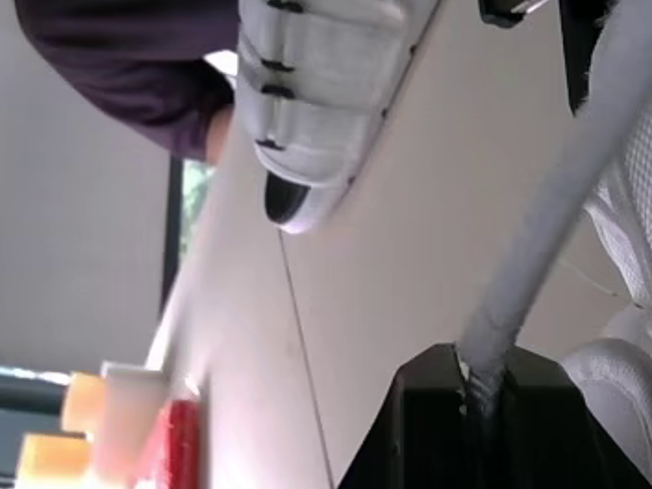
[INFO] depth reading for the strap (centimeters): 8.3
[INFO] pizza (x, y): not in frame
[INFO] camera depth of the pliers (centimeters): not in the image
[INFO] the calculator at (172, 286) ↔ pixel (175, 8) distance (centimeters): calculator not found
